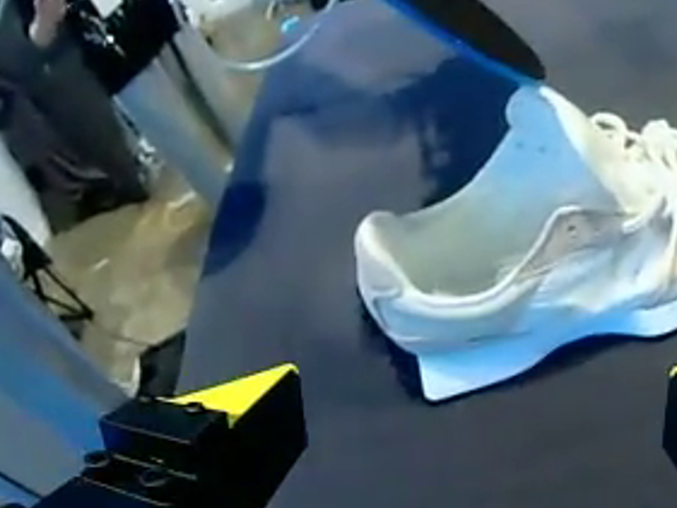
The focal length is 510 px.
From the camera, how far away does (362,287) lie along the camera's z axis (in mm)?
290

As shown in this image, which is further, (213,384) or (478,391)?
(213,384)

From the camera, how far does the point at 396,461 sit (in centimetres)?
30.8

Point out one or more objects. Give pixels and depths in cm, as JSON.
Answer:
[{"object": "white shoe", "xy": [562, 237], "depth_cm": 23.0}]

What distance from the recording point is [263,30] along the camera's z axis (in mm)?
3474

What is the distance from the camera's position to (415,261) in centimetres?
29.9

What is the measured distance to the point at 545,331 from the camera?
27.5cm

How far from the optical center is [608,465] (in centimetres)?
24.1

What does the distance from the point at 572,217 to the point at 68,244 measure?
3059 mm

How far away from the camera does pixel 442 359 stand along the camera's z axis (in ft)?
0.993

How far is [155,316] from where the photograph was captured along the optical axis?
73.34 inches

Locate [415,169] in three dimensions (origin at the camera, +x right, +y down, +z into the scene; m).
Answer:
(0.075, -0.083, 0.488)

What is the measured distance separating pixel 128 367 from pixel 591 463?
179.7 cm

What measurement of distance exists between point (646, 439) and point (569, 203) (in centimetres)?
14.7

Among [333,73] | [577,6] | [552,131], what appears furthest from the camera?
[333,73]

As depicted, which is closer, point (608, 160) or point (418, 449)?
point (608, 160)

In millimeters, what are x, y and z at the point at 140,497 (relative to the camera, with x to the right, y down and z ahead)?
(-33, 37, 68)

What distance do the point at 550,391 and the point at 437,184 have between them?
23.2 centimetres
